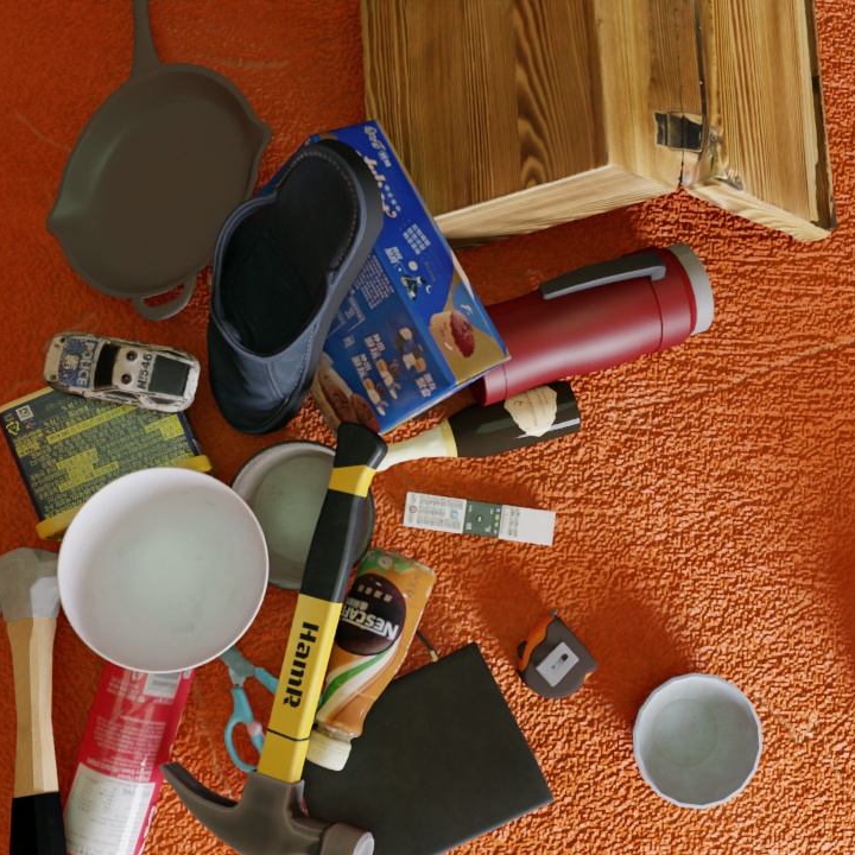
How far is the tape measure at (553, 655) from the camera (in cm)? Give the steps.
Edges: (530, 633), (578, 689)
True size across the line of sight: about 6.0 cm
Apparent size = sqrt((578 - 530)^2 + (689 - 633)^2) = 74 px
Focal length: about 1090 px
Depth = focal length * true size / apparent size = 1090 * 6.0 / 74 = 88.4 cm
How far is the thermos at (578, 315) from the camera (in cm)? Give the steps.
Edges: (472, 385), (713, 310)
True size across the line of sight: about 20.1 cm
Apparent size = sqrt((713 - 472)^2 + (385 - 310)^2) = 252 px
Depth = focal length * true size / apparent size = 1090 * 20.1 / 252 = 86.9 cm
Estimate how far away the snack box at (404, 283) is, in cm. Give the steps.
Edges: (309, 137), (453, 394)
True size across the line of sight: about 22.4 cm
Apparent size = sqrt((453 - 309)^2 + (394 - 137)^2) = 295 px
Depth = focal length * true size / apparent size = 1090 * 22.4 / 295 = 82.8 cm
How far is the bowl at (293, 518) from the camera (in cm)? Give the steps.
Edges: (249, 458), (300, 587)
True size across the line of sight: about 10.9 cm
Apparent size = sqrt((300 - 249)^2 + (587 - 458)^2) = 139 px
Depth = focal length * true size / apparent size = 1090 * 10.9 / 139 = 85.5 cm
